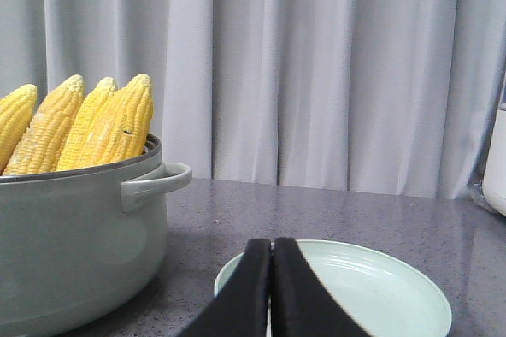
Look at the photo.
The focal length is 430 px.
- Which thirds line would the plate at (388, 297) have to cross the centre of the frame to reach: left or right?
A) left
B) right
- A)
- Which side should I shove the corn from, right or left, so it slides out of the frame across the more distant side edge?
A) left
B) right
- A)
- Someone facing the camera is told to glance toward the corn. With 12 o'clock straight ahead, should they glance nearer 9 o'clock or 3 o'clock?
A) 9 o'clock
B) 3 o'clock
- B)
